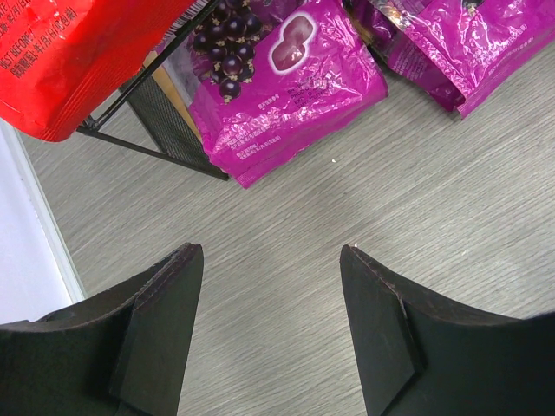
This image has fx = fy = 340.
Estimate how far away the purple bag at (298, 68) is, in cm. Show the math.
Actual span ~ 12.2 cm
Endpoints: (198, 127), (357, 34)
Apparent span = sqrt((357 - 198)**2 + (127 - 34)**2) = 184 px
Depth = focal length * actual span / apparent span = 340 * 12.2 / 184 = 22.5 cm
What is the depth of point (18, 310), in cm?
35.7
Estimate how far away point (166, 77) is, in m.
0.333
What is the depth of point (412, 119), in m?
0.271
